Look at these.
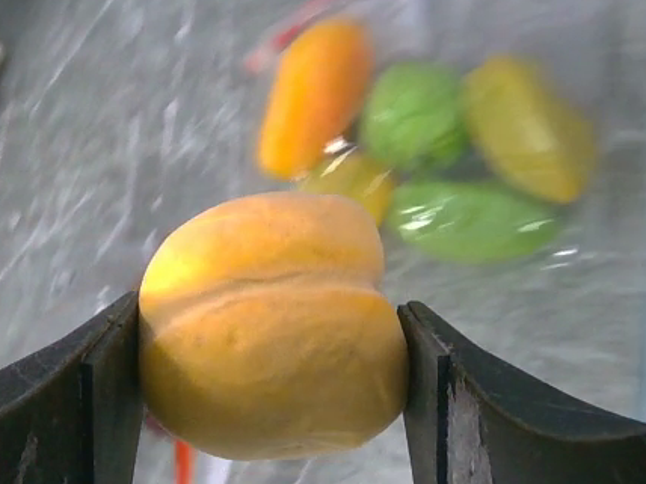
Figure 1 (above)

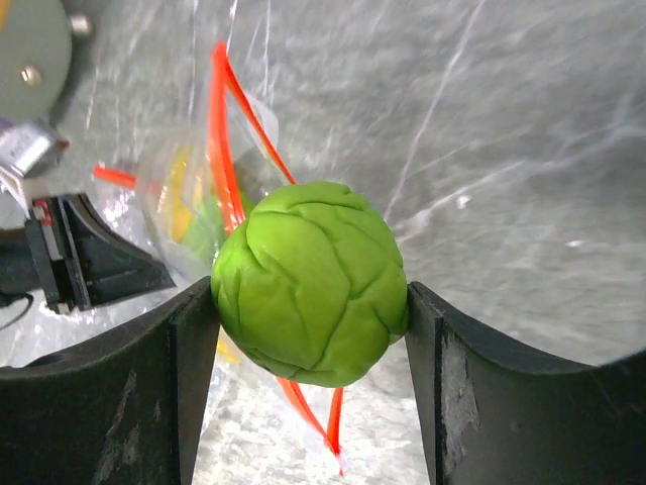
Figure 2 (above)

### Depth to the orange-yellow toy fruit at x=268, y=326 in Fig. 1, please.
About 116 millimetres

